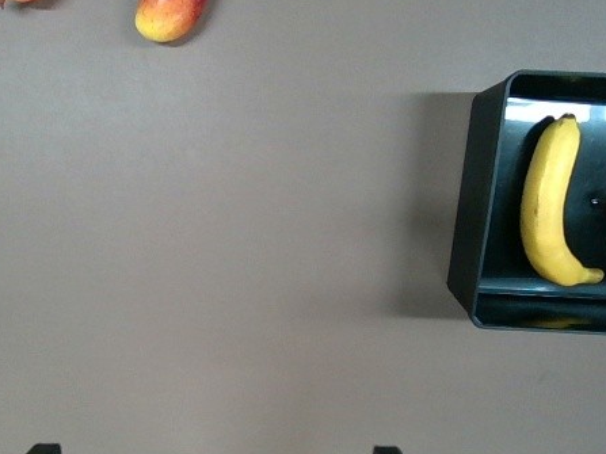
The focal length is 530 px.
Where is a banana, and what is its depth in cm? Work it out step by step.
Location: (553, 262)
Opposite edges: (542, 133), (567, 285)
Span in pixels = sqrt((567 - 542)^2 + (285 - 133)^2) = 154 px
Physical span: about 16.7 cm
Depth = focal length * physical span / span in pixels = 530 * 16.7 / 154 = 57.5 cm
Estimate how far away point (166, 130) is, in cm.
58.0
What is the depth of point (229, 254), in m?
0.613
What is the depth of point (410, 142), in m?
0.577
